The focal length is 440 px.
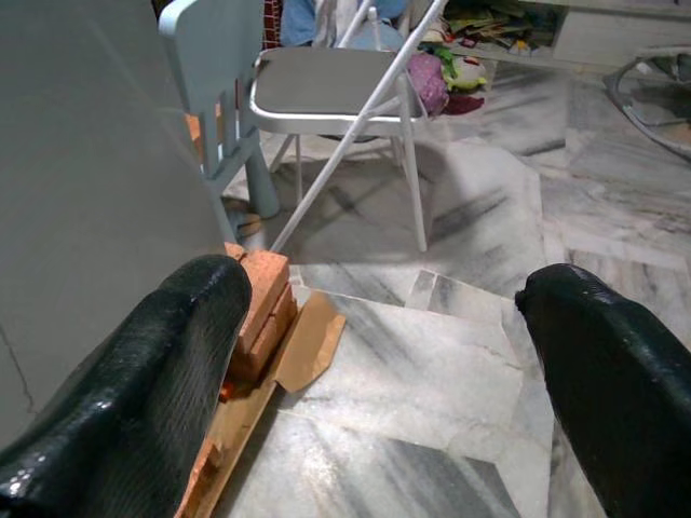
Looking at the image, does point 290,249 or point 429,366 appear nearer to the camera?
point 429,366

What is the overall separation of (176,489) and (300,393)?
0.878 m

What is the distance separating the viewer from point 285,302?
93.6 cm

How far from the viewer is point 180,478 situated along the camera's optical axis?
7.3cm

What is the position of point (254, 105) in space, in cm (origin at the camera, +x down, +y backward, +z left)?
(-30.9, -90.8, 19.3)

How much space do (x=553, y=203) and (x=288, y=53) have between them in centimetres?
89.5

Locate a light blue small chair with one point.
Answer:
[217,55]

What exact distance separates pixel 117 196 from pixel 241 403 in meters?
0.526

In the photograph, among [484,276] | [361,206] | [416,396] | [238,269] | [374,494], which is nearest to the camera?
[238,269]

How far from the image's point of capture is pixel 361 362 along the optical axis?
959 mm

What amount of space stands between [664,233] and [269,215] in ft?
3.775

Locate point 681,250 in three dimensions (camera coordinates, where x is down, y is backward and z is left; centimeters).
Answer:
(-0.4, -121.1, -94.1)

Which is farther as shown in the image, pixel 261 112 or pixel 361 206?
pixel 361 206

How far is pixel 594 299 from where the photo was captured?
0.078 m

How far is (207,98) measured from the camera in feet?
2.647

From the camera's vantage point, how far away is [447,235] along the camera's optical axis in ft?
4.042

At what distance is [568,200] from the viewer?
134.9 cm

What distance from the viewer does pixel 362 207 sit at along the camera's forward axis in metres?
1.311
